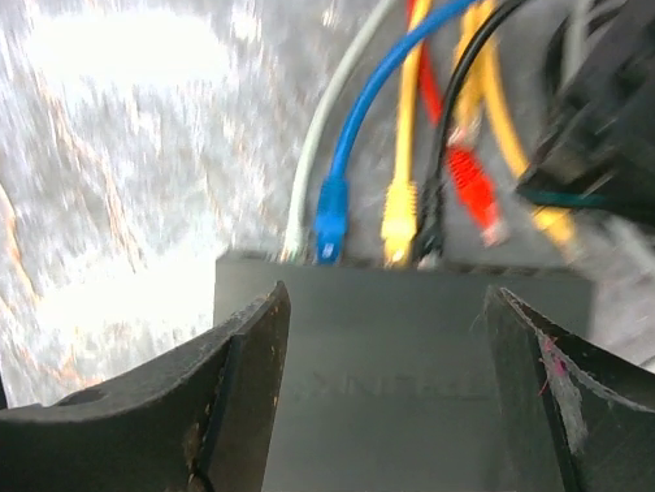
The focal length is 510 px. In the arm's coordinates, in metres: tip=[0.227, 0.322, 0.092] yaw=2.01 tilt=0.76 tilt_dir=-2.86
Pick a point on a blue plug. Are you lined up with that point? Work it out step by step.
Blue plug: pixel (333, 207)
Where the gripper would land if lowered straight down: (368, 267)
Error right in the image ≈ -0.014 m
Error up in the image ≈ 0.023 m
Image right, in the arm's axes = (cos(yaw), sin(yaw)) = (cos(2.01), sin(2.01)) = (-0.425, 0.905)
Image up, in the arm's axes = (-sin(yaw), cos(yaw)) = (-0.905, -0.425)
Move = error right × image right + error up × image up = -0.014 × (-0.425, 0.905) + 0.023 × (-0.905, -0.425) = (-0.015, -0.022) m
Target = tip + move = (0.227, 0.322) + (-0.015, -0.022) = (0.212, 0.300) m
Distance to move = √((-0.015)² + (-0.022)²) = 0.027 m
Lined up (within 0.02 m)? 0.027 ≥ 0.02, so no
